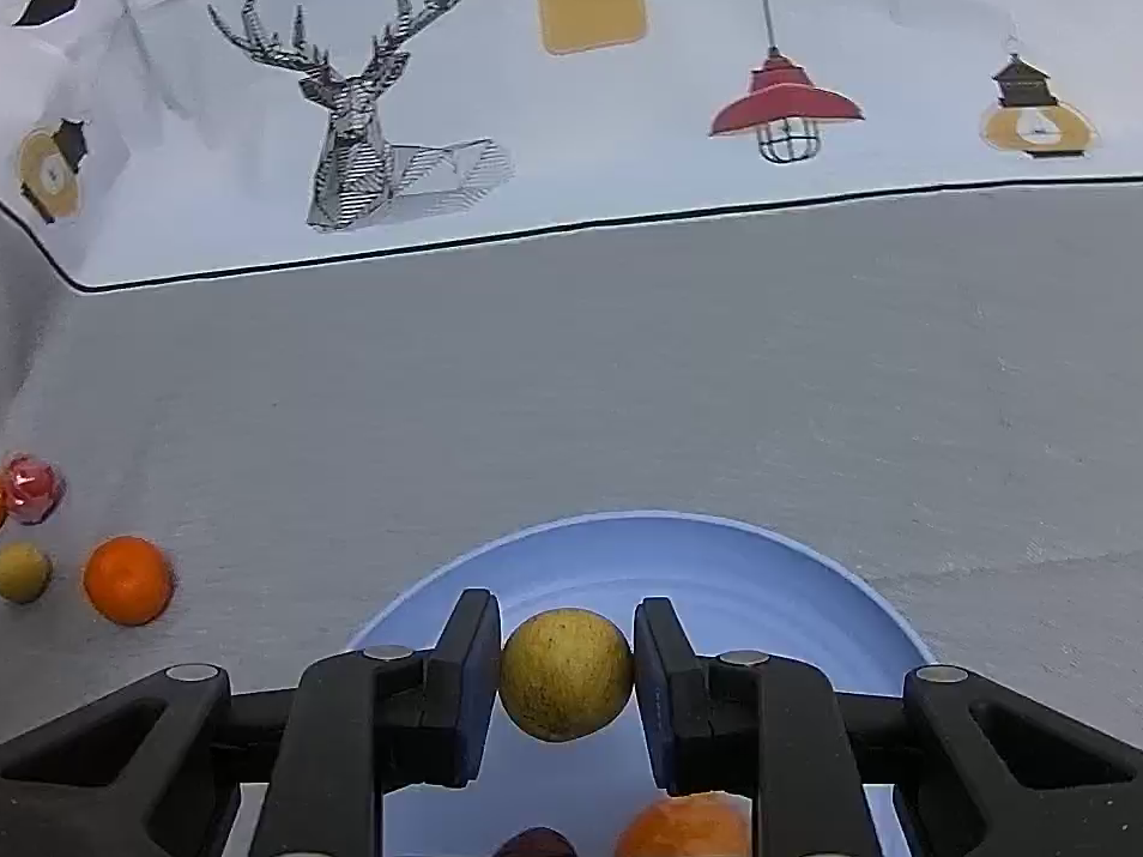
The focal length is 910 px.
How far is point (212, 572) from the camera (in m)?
0.344
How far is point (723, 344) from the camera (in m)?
0.367
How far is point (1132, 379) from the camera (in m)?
0.303
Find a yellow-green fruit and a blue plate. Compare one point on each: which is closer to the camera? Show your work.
Yellow-green fruit: at (567, 675), depth ≈ 12.1 cm
Blue plate: at (864, 616), depth ≈ 24.8 cm
Depths: 12.1 < 24.8
Closer to the camera: yellow-green fruit
